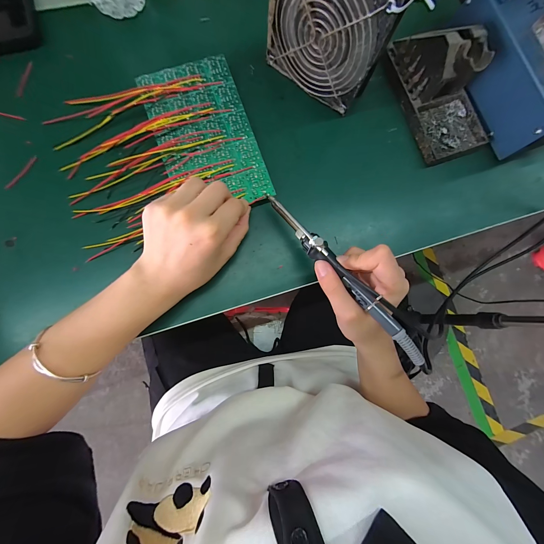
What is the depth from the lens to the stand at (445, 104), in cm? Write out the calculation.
Edges: (438, 29), (438, 164)
Real size across the view ≈ 15.2 cm
Apparent size = 164 − 29 = 135 px
Focal length ≈ 250 px
Depth = focal length × real size / apparent size = 250 × 15.2 / 135 = 28.1 cm
